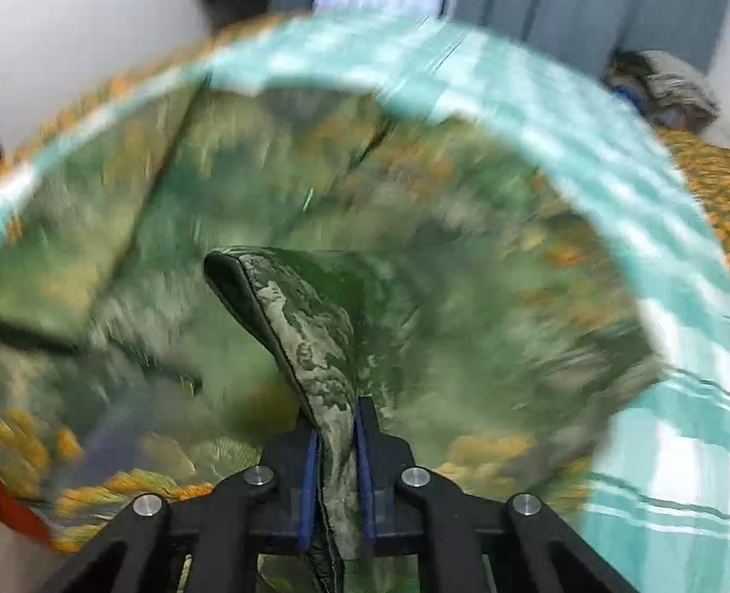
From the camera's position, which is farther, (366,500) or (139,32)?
(139,32)

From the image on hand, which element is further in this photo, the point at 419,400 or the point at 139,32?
the point at 139,32

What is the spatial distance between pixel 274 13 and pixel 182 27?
646 millimetres

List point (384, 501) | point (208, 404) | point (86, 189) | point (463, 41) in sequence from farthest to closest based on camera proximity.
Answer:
point (463, 41), point (86, 189), point (208, 404), point (384, 501)

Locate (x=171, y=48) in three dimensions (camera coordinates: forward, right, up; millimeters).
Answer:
(1715, -1225, 1664)

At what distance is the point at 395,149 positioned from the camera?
1.301ft

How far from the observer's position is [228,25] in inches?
74.69

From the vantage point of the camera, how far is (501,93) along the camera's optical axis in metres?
0.689

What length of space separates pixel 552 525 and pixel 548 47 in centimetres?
241.3

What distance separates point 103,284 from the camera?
22.2 cm

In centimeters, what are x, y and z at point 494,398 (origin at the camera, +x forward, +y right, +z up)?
(18.9, 7.3, -5.6)

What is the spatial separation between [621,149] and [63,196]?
42.32 inches

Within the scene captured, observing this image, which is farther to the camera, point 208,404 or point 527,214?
point 527,214

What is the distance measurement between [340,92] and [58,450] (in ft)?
1.709

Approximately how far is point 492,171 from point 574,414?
0.302 m

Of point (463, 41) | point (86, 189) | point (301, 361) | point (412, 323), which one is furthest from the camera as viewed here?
point (463, 41)

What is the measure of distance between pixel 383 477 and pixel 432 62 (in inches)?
36.68

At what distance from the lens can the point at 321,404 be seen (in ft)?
0.326

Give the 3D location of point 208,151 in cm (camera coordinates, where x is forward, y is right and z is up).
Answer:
(35.3, -17.1, 16.4)

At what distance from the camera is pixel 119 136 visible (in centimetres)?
30.6

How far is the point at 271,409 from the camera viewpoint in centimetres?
18.2

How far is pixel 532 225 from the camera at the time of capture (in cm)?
29.7

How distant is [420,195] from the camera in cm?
33.6
